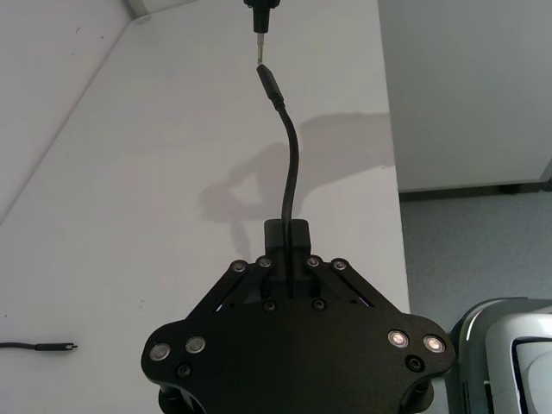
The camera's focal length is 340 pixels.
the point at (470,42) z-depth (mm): 823
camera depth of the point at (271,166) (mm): 375
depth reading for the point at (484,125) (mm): 1024
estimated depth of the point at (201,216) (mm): 350
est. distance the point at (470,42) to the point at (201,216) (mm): 839
